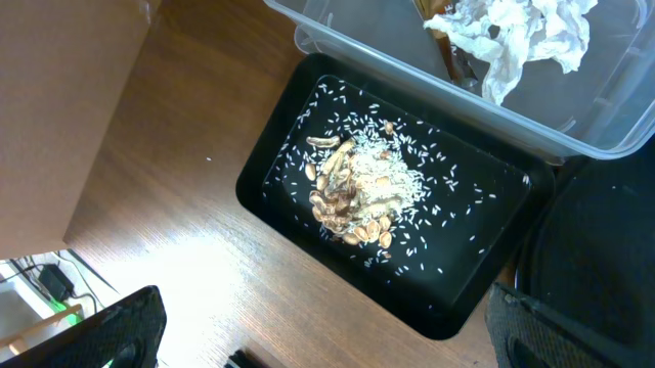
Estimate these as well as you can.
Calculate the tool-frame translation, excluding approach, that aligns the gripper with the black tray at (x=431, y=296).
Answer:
Right 0.106 m, down 0.180 m
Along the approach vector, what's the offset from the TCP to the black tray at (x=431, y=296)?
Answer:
0.184 m
